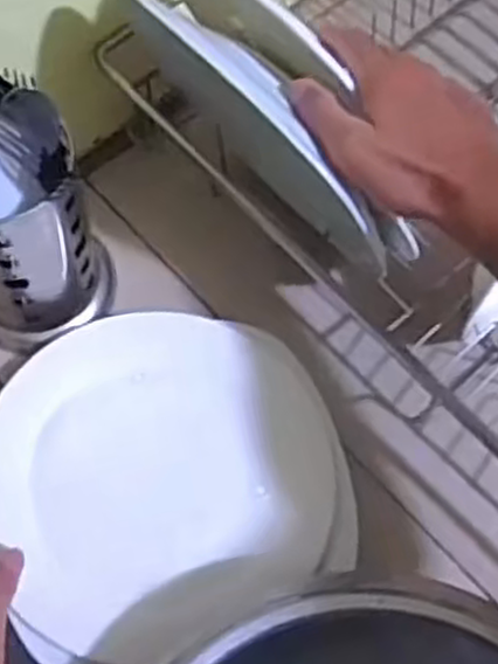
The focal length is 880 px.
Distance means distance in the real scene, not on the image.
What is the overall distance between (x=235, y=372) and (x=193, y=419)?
0.046 metres

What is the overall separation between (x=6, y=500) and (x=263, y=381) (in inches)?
7.91

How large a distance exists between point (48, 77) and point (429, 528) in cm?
46.9

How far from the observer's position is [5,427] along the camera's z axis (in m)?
0.622

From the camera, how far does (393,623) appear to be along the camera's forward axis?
0.581 metres

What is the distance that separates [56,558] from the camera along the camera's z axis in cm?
58.8

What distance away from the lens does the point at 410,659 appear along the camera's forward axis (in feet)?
1.872

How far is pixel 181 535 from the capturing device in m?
0.605

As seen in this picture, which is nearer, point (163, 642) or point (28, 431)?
point (163, 642)

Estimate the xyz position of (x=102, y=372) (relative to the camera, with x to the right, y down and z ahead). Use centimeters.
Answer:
(-10.9, 3.0, 64.9)

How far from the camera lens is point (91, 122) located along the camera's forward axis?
0.756 m

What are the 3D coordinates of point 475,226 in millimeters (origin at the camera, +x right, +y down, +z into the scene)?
(113, -53, 449)

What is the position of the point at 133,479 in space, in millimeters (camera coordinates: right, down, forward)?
(-82, 106, 623)

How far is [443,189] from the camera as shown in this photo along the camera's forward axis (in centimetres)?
46.3

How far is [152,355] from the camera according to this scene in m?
0.655

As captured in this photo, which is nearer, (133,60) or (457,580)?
(457,580)

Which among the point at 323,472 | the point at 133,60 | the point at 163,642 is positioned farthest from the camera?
the point at 133,60

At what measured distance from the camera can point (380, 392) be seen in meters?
0.676

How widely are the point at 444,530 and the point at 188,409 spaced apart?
20.1 cm

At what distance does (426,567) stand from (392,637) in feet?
0.183

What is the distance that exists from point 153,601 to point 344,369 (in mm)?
227

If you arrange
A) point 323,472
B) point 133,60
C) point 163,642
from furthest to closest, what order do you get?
point 133,60 → point 323,472 → point 163,642

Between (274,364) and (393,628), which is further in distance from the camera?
(274,364)
